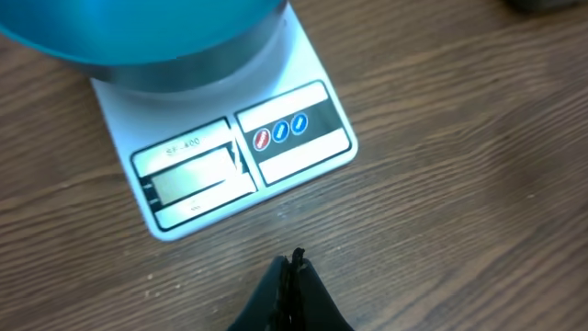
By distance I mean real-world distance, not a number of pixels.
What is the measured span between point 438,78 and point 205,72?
0.632 feet

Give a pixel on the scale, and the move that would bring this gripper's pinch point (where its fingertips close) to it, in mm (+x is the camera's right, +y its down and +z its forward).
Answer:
[249, 156], offset (-30, -40, 107)

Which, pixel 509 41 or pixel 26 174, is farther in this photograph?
pixel 509 41

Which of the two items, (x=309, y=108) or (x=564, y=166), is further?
(x=564, y=166)

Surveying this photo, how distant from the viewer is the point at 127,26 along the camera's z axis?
195 millimetres

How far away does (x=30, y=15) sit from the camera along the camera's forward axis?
0.503 feet

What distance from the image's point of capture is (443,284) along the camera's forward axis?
8.26 inches

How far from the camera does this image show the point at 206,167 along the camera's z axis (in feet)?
0.647

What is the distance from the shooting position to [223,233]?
0.207 m

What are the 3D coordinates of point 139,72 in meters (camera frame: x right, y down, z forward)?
(-0.069, -0.041, 0.131)

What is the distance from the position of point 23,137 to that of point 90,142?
0.047 metres

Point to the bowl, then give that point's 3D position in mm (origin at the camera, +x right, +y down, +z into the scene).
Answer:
[139,28], at (-104, -91, 197)

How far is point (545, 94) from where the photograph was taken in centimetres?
25.2

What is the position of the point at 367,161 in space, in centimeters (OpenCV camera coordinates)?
(5.5, -0.4, 22.6)

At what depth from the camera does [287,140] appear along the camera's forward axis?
207 millimetres

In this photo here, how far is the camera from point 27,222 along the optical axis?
0.199 meters

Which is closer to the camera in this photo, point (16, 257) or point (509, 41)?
point (16, 257)

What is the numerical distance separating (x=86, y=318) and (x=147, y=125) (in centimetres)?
12.9

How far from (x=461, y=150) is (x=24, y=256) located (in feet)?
1.048
